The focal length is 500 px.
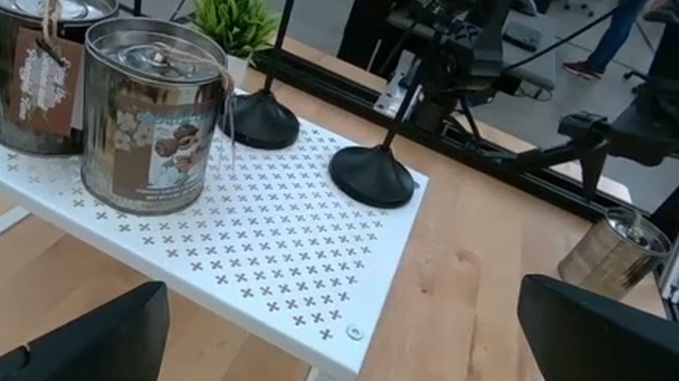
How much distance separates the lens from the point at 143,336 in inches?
3.50

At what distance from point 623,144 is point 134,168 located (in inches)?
18.02

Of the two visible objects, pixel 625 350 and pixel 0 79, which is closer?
pixel 625 350

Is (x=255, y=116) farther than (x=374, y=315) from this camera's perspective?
Yes

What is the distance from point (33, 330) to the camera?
1.143 ft

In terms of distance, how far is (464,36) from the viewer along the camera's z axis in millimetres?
691

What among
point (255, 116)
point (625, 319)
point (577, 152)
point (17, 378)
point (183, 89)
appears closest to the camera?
point (17, 378)

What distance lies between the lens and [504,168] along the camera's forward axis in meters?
0.774

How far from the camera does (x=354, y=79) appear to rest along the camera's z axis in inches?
34.80

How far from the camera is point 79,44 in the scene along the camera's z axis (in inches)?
9.85

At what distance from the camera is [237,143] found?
383 millimetres

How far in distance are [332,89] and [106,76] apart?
1.927 feet

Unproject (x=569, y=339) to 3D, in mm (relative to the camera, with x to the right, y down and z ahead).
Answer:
(41, 27, 92)

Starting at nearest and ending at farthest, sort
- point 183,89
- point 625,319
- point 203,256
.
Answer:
point 625,319
point 183,89
point 203,256

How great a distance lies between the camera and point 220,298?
0.861 ft

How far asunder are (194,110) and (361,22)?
890 millimetres

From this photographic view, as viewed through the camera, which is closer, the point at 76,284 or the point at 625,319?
the point at 625,319

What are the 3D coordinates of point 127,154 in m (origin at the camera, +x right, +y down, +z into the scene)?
(-0.115, -0.020, 0.264)

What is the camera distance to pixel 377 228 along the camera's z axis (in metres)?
0.356

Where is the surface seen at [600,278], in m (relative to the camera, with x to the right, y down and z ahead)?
(0.301, 0.102, 0.605)

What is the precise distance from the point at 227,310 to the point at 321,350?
0.179 feet

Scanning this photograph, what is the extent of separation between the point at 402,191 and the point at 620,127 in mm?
261

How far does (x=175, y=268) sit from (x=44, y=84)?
4.75 inches
